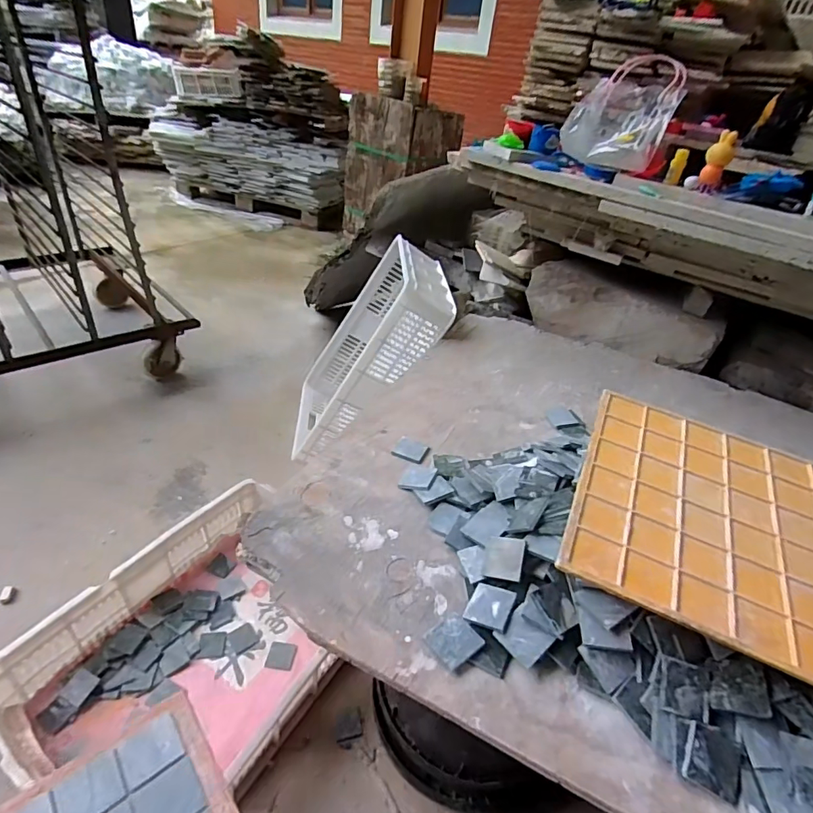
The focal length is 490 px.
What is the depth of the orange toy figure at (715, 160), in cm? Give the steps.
Opposite edges: (732, 131), (701, 190)
Real size ≈ 11.1 cm
Apparent size = √((732 − 701)² + (190 − 131)²) = 67 px
Distance = focal length × real size ÷ apparent size = 490 × 11.1 ÷ 67 = 81.2 cm
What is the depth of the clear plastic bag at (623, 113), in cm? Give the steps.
Opposite edges: (653, 54), (596, 168)
Real size ≈ 23.5 cm
Apparent size = √((653 − 596)² + (168 − 54)²) = 127 px
Distance = focal length × real size ÷ apparent size = 490 × 23.5 ÷ 127 = 90.7 cm
